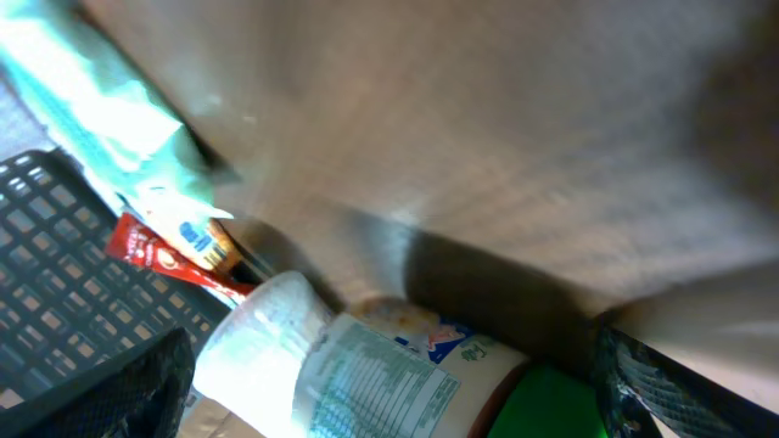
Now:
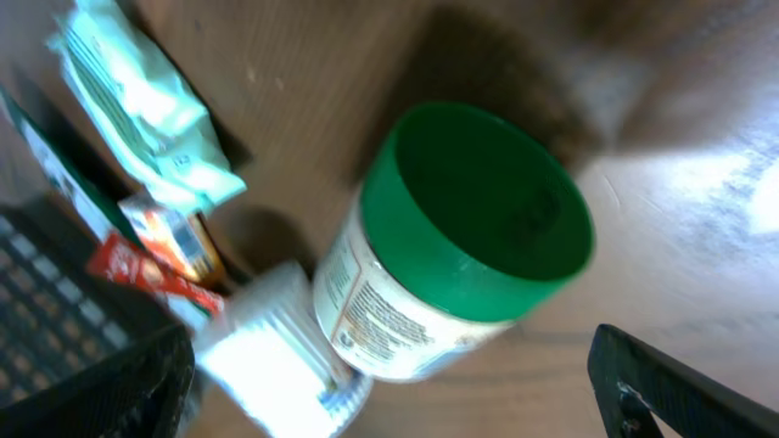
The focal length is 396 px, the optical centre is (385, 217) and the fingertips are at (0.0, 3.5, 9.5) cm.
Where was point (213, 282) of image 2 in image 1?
[229, 269]
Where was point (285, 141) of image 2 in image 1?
[268, 170]
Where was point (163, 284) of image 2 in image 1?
[177, 270]
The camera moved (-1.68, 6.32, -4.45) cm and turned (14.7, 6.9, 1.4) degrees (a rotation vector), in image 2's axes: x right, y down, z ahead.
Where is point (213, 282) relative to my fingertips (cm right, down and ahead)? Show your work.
Match in image 1: (229, 269)
Lens distortion: small
Corrected for the turn = (229, 269) rotated by (-14.7, -6.9, -1.4) degrees = (159, 390)
Parallax in y = 390 - 282 = 108 px
Pixels from centre = 390 - 217 = 173 px
Depth = (focal length · move down - pixels from centre · move ahead) / parallax = (396 · 6.32 - 173 · (-4.45)) / 108 = (2502.72 - (-769.85)) / 108 = 3272.57 / 108 = 30.3 cm
Right of the camera ≈ -13.3 cm
Down from the camera ≈ 5.1 cm
Offset = (right, down, depth) - fingertips = (-13.3, 5.1, 30.3) - (0.0, 3.5, 9.5) = (-13.3, 1.6, 20.8) cm
Between the fingers? no
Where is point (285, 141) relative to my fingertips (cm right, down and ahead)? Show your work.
Match in image 1: (268, 170)
Lens distortion: small
Corrected for the turn = (268, 170) rotated by (-14.7, -6.9, -1.4) degrees = (213, 276)
Parallax in y = 276 - 141 = 135 px
Pixels from centre = 276 - 217 = 59 px
Depth = (focal length · move down - pixels from centre · move ahead) / parallax = (396 · 6.32 - 59 · (-4.45)) / 135 = (2502.72 - (-262.55)) / 135 = 2765.27 / 135 = 20.5 cm
Right of the camera = (x - centre x) · depth / focal length = (285 - 385) · 20.5 / 396 = -5.2 cm
Down from the camera = (y - centre y) · depth / focal length = (141 - 217) · 20.5 / 396 = -3.9 cm
Offset = (right, down, depth) - fingertips = (-5.2, -3.9, 20.5) - (0.0, 3.5, 9.5) = (-5.2, -7.4, 11.0) cm
Between the fingers? no
